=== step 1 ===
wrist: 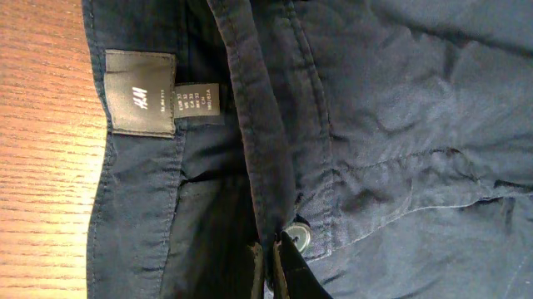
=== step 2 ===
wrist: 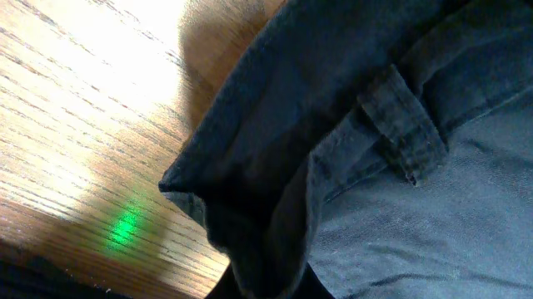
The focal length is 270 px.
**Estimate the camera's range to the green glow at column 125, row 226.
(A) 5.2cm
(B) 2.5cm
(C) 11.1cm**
C

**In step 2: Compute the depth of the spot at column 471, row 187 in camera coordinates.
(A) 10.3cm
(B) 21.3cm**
A

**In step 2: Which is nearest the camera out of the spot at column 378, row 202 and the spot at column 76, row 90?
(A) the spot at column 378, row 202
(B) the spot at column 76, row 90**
B

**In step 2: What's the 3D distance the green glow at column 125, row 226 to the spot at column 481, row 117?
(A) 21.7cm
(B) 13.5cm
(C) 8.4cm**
B

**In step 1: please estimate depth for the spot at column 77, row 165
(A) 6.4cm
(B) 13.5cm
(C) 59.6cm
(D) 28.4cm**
B

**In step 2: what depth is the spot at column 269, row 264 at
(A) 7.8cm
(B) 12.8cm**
A

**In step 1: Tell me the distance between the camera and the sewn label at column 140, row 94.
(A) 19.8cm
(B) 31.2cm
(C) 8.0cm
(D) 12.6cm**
D

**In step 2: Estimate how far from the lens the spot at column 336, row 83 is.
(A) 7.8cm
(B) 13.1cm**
A

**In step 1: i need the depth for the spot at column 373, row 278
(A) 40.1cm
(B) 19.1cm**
B

